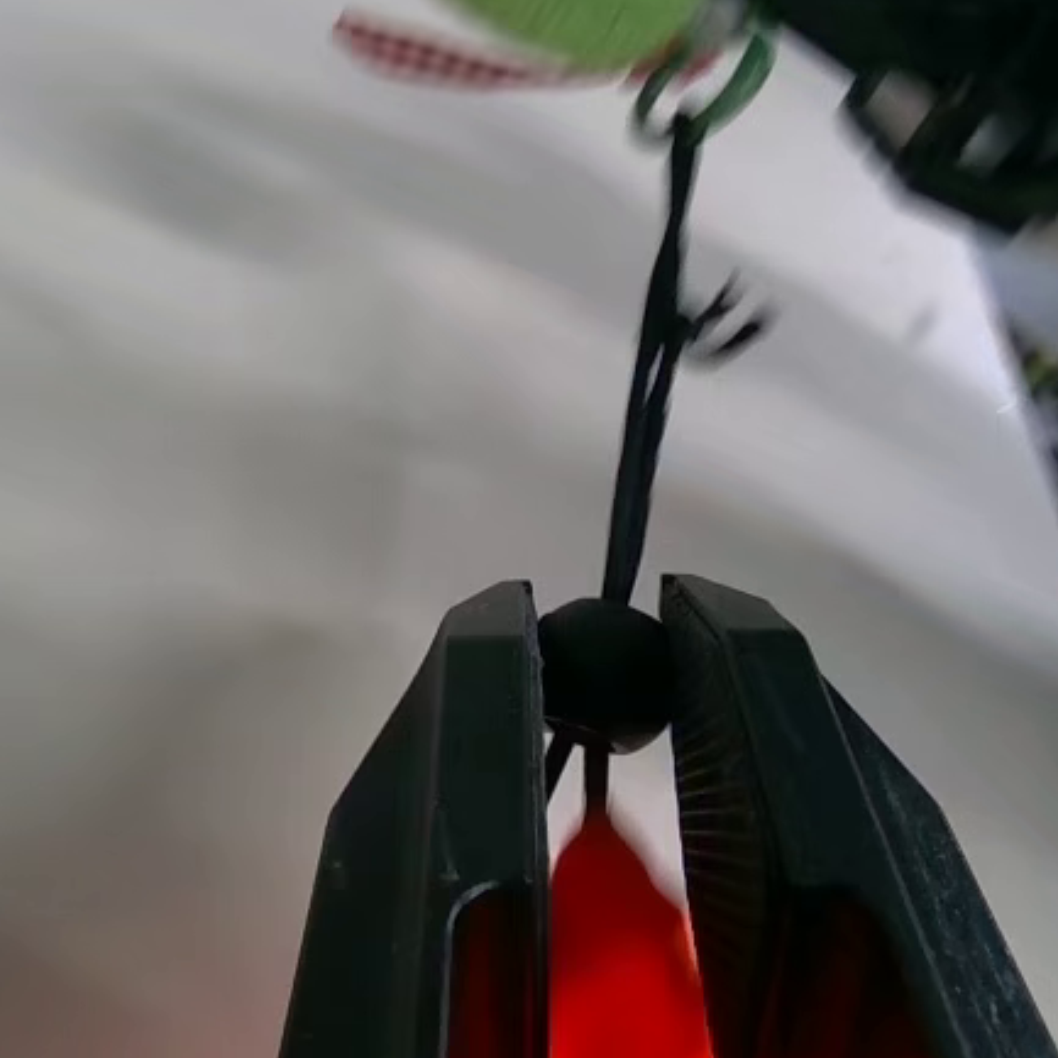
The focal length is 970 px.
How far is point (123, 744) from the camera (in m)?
0.12
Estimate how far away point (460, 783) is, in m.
0.07
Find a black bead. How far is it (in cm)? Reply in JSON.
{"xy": [609, 682], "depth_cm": 9.4}
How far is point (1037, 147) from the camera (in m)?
0.17
